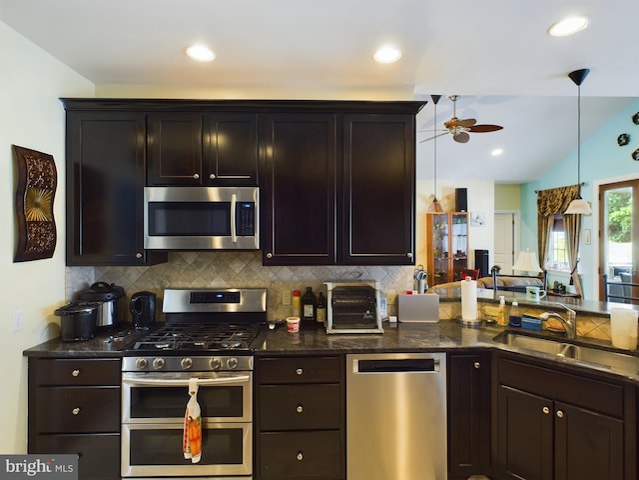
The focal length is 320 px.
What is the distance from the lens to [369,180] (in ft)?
7.51

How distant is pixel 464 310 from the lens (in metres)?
2.47

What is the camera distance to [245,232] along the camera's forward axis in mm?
2229

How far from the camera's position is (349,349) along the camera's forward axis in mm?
1952

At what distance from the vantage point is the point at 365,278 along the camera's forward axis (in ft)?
8.46

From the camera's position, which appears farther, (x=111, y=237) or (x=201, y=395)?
(x=111, y=237)

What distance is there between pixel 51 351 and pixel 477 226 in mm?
7941

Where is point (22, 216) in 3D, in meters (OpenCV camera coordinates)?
(-1.72, -0.14, 1.86)

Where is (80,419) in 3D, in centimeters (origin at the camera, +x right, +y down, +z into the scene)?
(-141, 106, 189)

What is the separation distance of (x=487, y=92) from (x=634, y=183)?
4.06 metres

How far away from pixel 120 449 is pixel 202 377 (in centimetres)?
64

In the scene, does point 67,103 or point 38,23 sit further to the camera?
point 67,103

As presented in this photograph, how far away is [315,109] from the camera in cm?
225

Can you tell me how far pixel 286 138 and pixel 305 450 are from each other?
2022 millimetres

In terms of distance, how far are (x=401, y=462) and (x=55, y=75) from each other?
3.34 meters

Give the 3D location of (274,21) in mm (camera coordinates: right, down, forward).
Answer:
(-243, -1169, 1713)

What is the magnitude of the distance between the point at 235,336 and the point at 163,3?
1904mm

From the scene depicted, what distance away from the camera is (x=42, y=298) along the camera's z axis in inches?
80.0

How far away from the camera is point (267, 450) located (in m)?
1.92

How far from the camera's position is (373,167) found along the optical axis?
2.29 m
